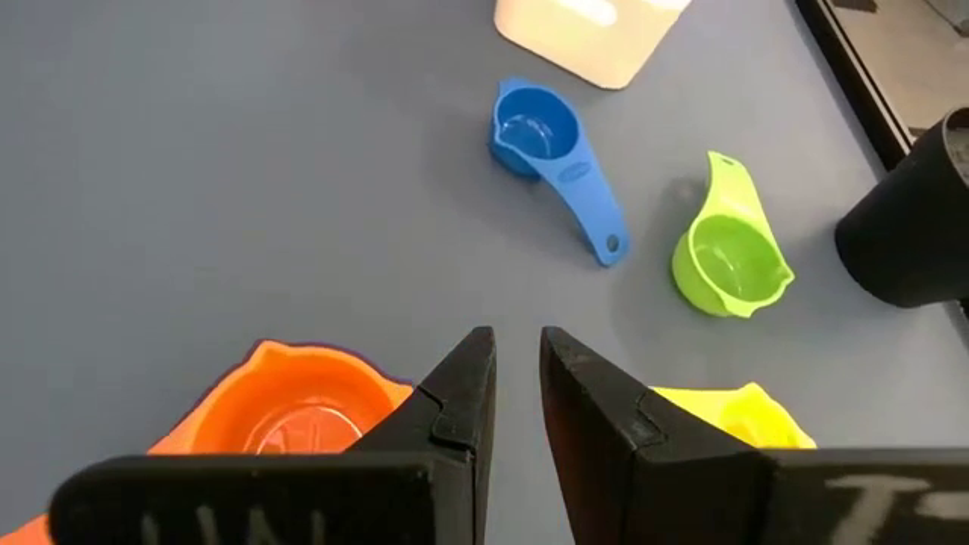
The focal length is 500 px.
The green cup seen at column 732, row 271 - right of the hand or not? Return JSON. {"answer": true}
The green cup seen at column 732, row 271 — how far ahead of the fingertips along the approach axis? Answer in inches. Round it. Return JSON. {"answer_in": 8}
